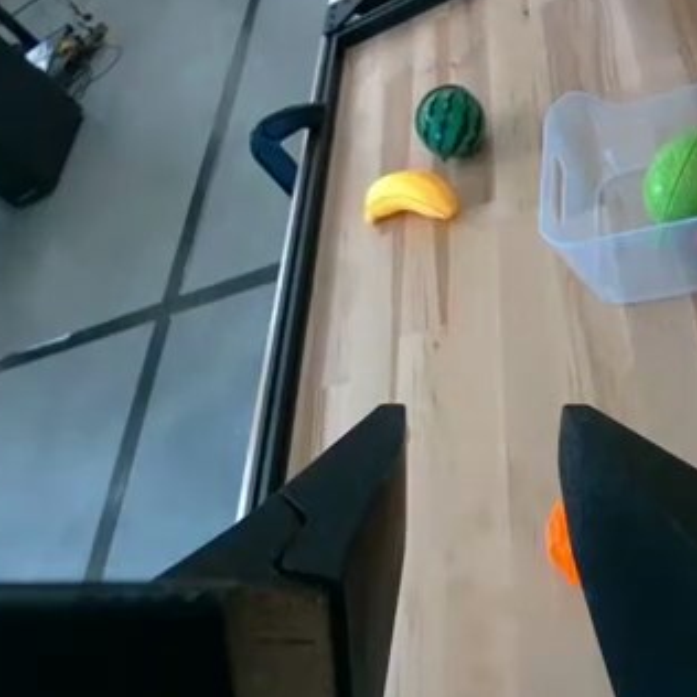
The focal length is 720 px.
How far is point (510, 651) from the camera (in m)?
0.409
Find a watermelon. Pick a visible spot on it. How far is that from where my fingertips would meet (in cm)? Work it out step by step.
Where the fingertips would meet: at (497, 441), depth ≈ 11.0 cm
Watermelon: at (448, 111), depth ≈ 60.9 cm
Forward = object depth - fingertip depth = 60.9 - 11.0 = 49.9 cm
Right of the fingertips ≈ 0.5 cm
Down from the fingertips ≈ -19.4 cm
Straight-line distance = √(forward² + right² + down²) = √(49.9² + 0.5² + (-19.4)²) = 53.5 cm
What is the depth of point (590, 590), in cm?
9.3
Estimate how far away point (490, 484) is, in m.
0.470
